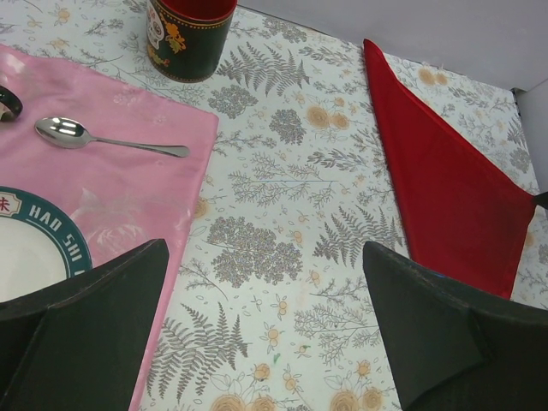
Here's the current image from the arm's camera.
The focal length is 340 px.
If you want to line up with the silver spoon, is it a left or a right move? Left.
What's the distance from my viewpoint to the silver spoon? 37.3 cm.
